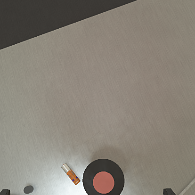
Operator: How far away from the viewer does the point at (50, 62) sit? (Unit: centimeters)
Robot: Looks like 64.4 centimeters.
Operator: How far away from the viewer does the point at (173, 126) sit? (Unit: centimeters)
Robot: Looks like 60.1 centimeters.
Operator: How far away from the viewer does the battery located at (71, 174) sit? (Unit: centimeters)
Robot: Looks like 56.5 centimeters.
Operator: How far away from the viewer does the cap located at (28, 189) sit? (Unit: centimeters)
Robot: Looks like 54.9 centimeters.
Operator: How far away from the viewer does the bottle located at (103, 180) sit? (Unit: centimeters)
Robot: Looks like 37.7 centimeters.
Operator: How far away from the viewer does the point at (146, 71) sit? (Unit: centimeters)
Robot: Looks like 63.4 centimeters.
